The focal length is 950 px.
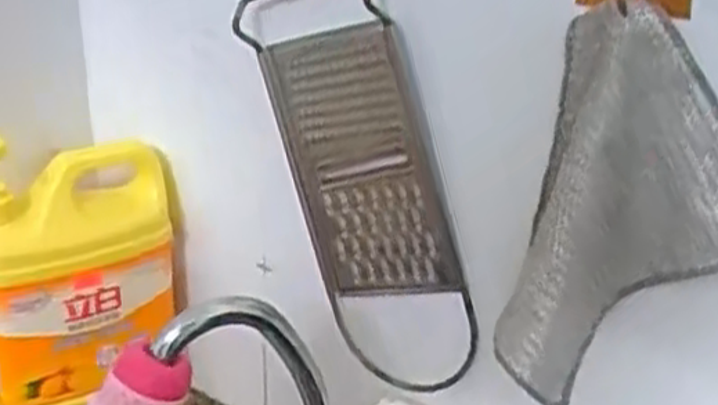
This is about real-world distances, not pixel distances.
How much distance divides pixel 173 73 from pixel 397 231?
283mm

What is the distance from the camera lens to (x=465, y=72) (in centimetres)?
59.8

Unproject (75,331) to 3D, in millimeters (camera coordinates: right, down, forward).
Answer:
(-202, 92, 681)

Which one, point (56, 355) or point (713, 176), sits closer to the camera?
point (713, 176)

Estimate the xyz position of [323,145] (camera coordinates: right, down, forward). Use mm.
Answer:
(-24, -37, 622)

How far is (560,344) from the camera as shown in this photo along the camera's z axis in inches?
20.22

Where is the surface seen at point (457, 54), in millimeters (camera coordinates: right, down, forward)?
(62, -93, 590)

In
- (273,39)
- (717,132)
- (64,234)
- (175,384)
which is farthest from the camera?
(64,234)

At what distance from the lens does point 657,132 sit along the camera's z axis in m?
0.488

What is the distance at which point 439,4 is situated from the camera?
0.570m

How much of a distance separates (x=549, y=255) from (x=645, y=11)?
0.438ft

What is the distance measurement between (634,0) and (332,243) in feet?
0.902

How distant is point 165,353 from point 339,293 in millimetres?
183

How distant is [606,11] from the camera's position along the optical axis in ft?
1.556

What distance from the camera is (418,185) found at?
584 millimetres

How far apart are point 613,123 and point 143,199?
360 mm

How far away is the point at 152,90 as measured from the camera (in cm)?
81.7

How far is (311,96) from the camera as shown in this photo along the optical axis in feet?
2.002

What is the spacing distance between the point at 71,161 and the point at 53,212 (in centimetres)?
4.0

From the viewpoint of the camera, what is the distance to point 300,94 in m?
0.611

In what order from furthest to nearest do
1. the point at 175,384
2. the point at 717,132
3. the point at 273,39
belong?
1. the point at 273,39
2. the point at 175,384
3. the point at 717,132

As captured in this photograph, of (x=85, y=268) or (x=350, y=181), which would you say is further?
(x=85, y=268)

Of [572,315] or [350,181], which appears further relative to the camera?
[350,181]
